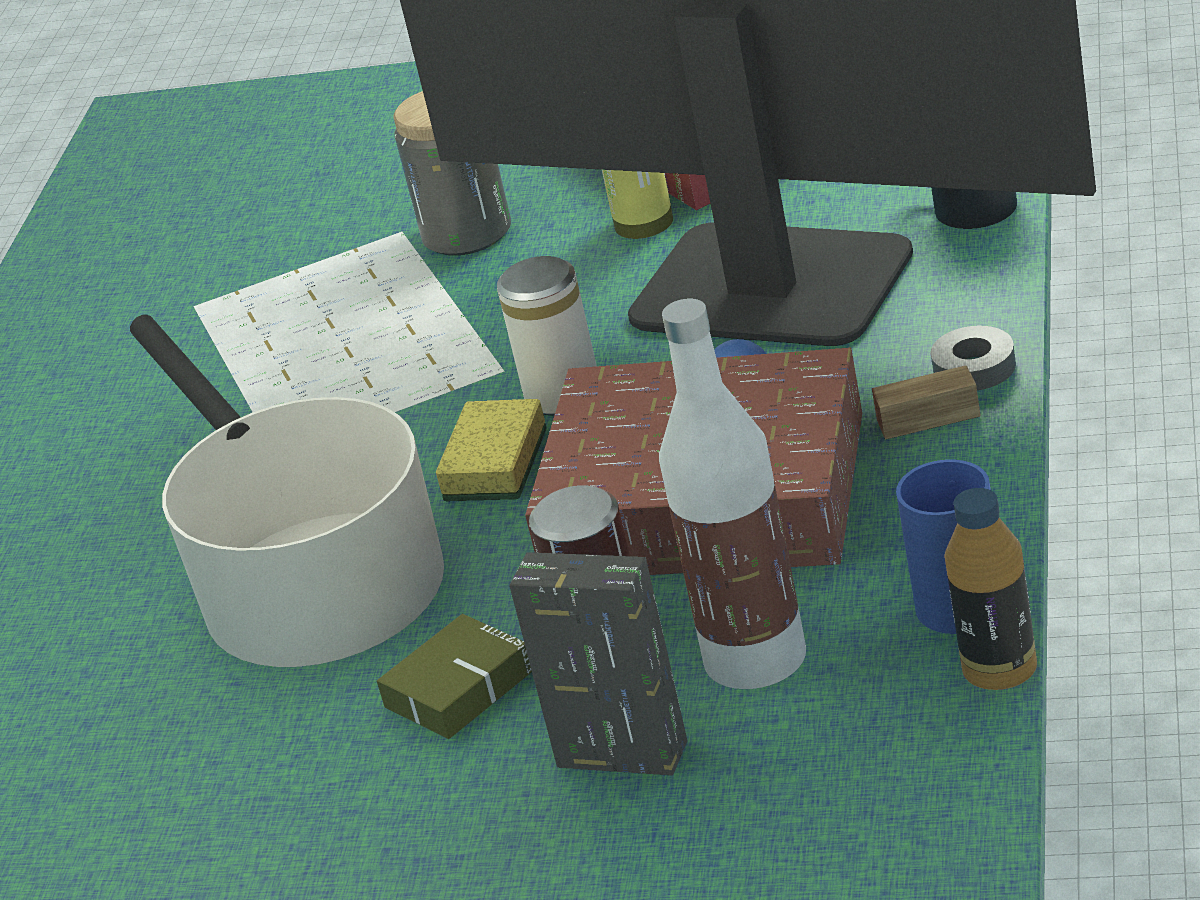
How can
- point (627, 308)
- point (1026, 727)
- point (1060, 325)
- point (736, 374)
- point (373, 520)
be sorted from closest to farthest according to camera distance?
point (1026, 727)
point (373, 520)
point (736, 374)
point (627, 308)
point (1060, 325)

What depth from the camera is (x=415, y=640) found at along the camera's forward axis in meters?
2.199

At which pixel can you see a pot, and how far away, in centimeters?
[293, 499], 234.0 centimeters

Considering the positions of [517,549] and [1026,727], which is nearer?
[1026,727]

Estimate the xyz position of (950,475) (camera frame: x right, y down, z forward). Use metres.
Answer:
(0.253, 0.018, 2.078)

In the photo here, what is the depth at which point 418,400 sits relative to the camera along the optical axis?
8.138ft

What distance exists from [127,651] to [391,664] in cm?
22.7

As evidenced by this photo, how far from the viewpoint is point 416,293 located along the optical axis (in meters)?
2.632

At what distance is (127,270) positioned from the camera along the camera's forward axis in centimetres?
277.4

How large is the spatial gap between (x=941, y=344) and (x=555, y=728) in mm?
542

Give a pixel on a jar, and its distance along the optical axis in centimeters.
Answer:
(448, 189), 262.8 centimeters

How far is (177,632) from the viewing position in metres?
2.267

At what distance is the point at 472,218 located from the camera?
2.648 m

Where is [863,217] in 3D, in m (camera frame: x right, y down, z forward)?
(0.237, -0.209, 2.591)

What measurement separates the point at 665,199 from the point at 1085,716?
1.035m

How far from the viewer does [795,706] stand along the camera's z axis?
2.049 m

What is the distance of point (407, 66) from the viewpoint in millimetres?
3026

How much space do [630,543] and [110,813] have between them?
0.438m

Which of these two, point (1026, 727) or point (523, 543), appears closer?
point (1026, 727)
